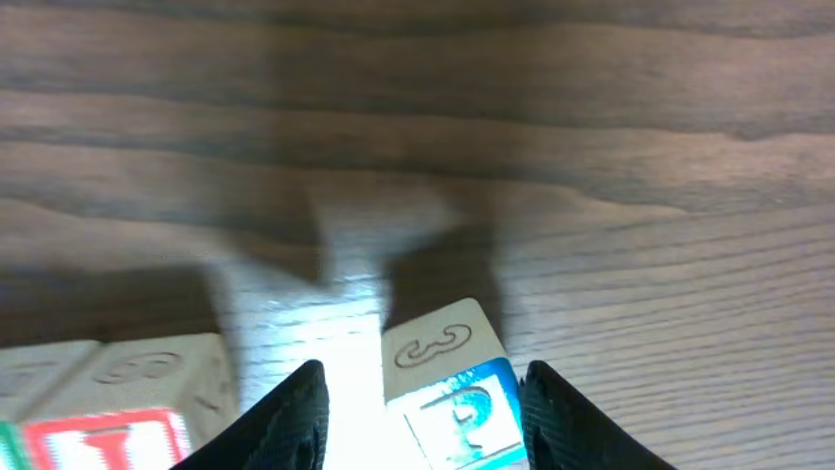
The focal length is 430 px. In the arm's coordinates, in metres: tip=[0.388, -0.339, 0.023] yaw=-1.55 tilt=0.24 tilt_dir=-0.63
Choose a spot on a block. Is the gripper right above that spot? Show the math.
Block: at (448, 371)
Spot straight below the gripper: (416, 385)
Error right in the image ≈ 0.008 m
Error up in the image ≈ 0.003 m
Image right, in the arm's axes = (cos(yaw), sin(yaw)) = (cos(-1.55), sin(-1.55)) = (0.021, -1.000)
Image up, in the arm's axes = (-sin(yaw), cos(yaw)) = (1.000, 0.021)
Move = error right × image right + error up × image up = 0.008 × (0.021, -1.000) + 0.003 × (1.000, 0.021) = (0.003, -0.008) m
New position = tip + move = (0.388, -0.339) + (0.003, -0.008) = (0.391, -0.347) m
Length of the move = √(0.003² + (-0.008)²) = 0.009 m
Lined up (within 0.02 m)? 0.009 < 0.02, so yes
